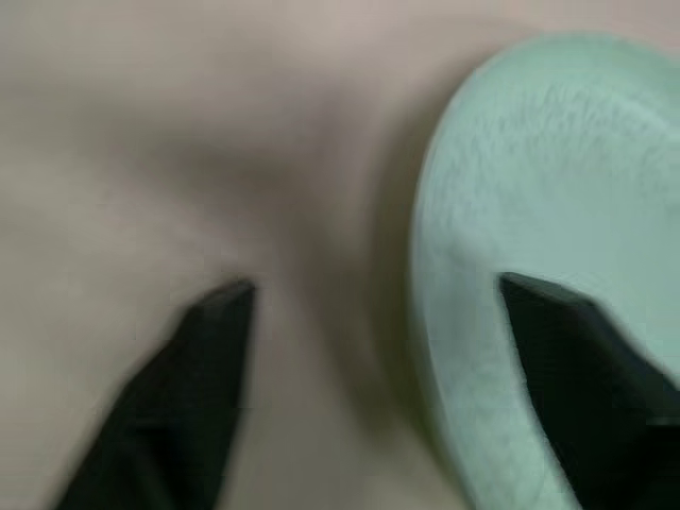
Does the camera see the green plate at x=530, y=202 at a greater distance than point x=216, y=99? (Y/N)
Y
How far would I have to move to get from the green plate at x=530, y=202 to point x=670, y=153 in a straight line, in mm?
91 mm
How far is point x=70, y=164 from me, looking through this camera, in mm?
97 mm
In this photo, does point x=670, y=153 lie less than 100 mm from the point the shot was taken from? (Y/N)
N
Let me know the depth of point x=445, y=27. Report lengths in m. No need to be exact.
0.15 m
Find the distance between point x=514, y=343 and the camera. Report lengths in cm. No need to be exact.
9 cm
